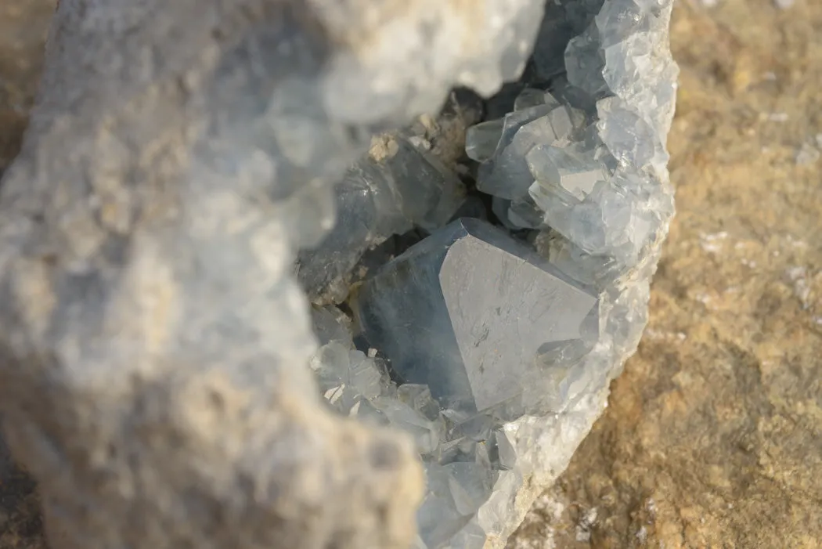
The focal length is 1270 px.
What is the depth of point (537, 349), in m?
0.133
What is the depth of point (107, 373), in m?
0.102
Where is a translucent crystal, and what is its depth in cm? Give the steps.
Location: (470, 315)
Edges: (359, 316), (589, 312)
Apparent size = sqrt((589 - 359)^2 + (316 - 312)^2) = 230 px
Actual size ≈ 2.4 cm
Depth = focal length * actual size / apparent size = 1270 * 2.4 / 230 = 13.3 cm
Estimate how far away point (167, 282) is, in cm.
10.2
